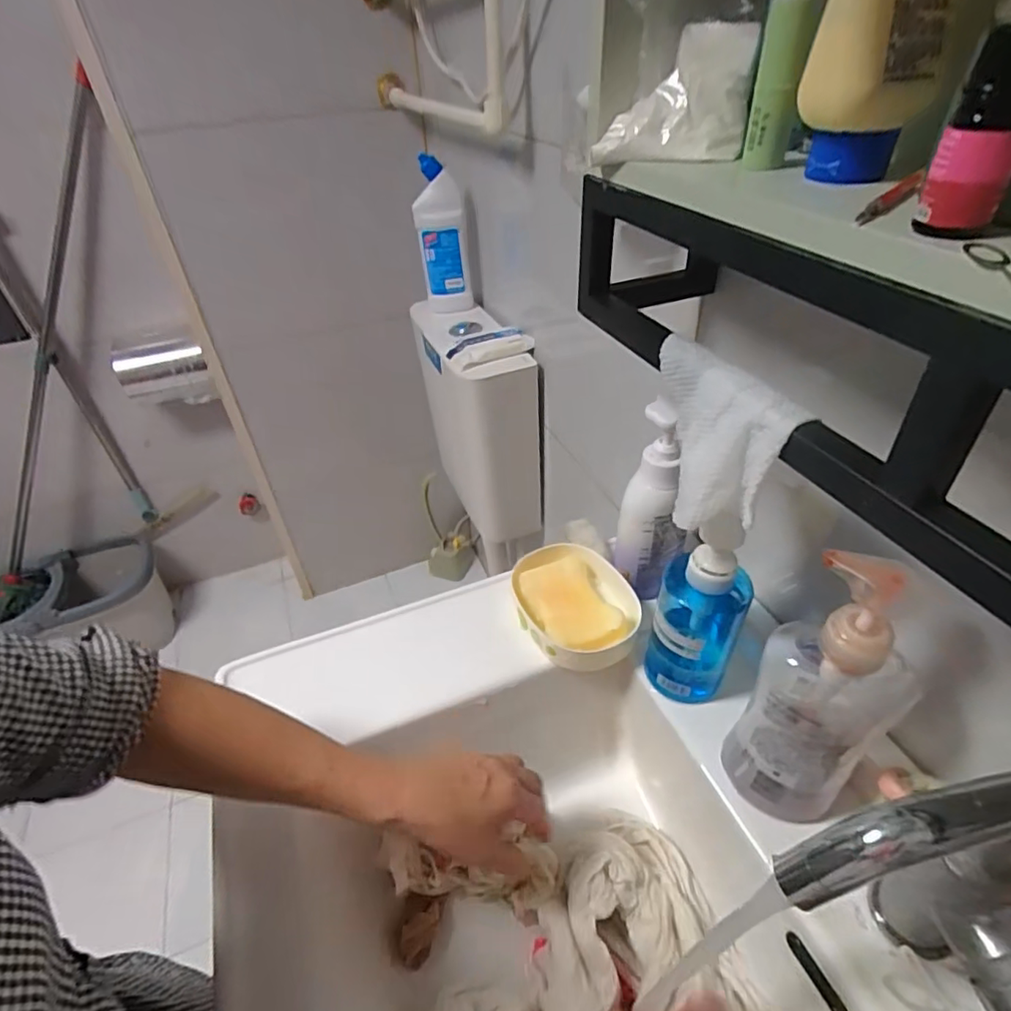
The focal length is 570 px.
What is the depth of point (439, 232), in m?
0.979
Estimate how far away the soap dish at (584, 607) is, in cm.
57.5
